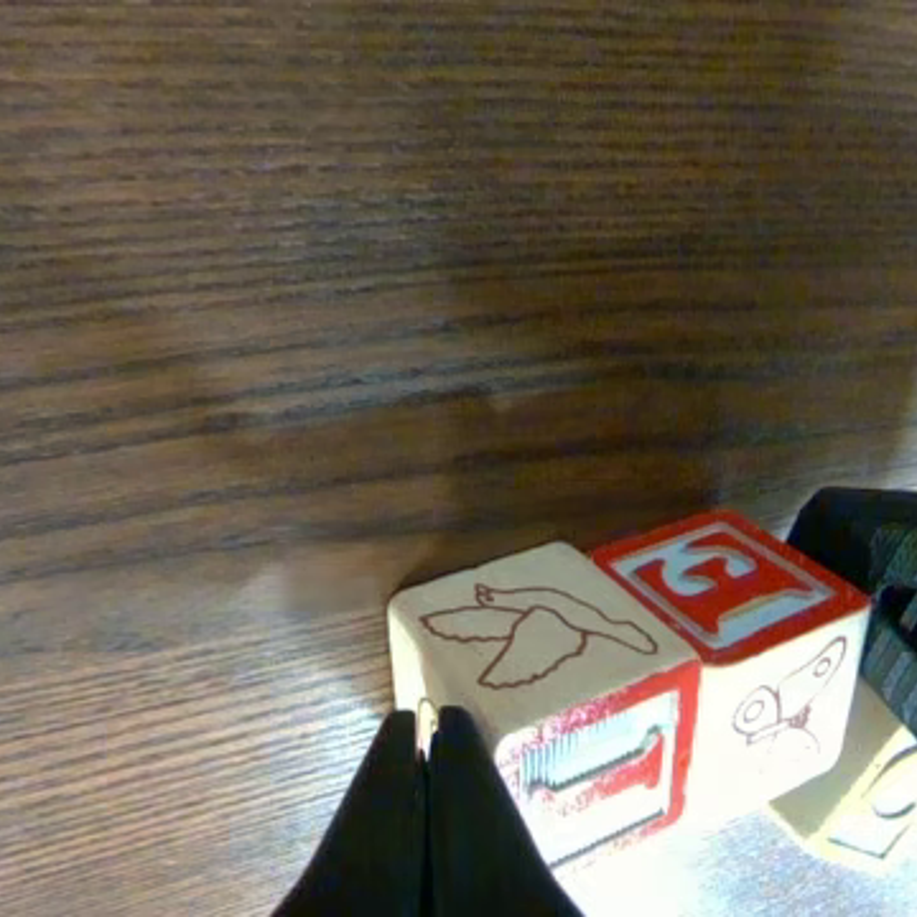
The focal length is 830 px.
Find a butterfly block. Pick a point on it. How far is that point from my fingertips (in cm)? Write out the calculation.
Where the fingertips would meet: pixel (427, 753), depth: about 9.5 cm
Butterfly block: pixel (526, 645), depth: about 10.3 cm
Forward = object depth - fingertip depth = 10.3 - 9.5 = 0.8 cm
Right of the fingertips: about 1.2 cm
Down from the fingertips: about -1.1 cm
Straight-line distance = sqrt(forward^2 + right^2 + down^2) = sqrt(0.8^2 + 1.2^2 + (-1.1)^2) = 1.8 cm
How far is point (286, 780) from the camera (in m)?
0.122
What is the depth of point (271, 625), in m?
0.110
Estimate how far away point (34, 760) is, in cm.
10.4
